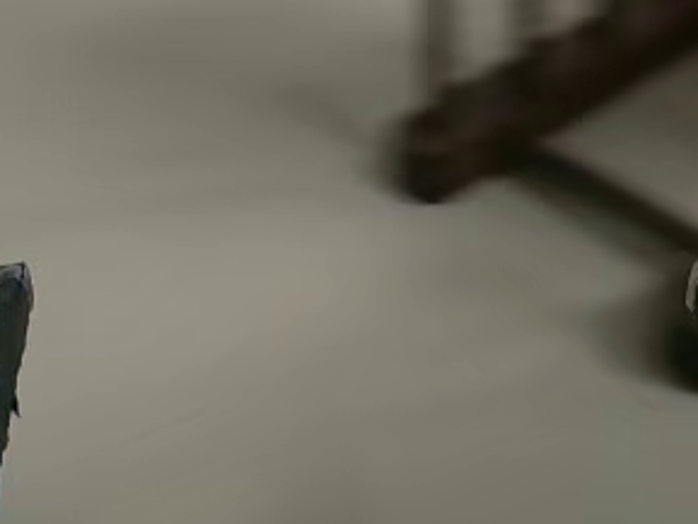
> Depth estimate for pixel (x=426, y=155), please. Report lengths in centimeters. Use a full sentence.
In camera coordinates, pixel (x=426, y=155) has a depth of 27.0 centimeters.
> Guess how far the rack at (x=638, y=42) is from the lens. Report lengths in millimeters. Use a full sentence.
The rack at (x=638, y=42) lies at roughly 313 millimeters from the camera.
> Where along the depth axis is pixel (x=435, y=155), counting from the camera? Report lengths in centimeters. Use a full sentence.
The estimated depth of pixel (x=435, y=155) from the camera is 26.9 centimeters.
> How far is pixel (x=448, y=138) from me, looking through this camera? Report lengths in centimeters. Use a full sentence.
In this image, the depth of pixel (x=448, y=138) is roughly 27.4 centimeters.
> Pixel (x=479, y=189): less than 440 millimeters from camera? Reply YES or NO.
YES
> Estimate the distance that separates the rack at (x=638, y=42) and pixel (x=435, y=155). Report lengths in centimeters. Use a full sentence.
Between the rack at (x=638, y=42) and pixel (x=435, y=155), the distance is 9.3 centimeters.
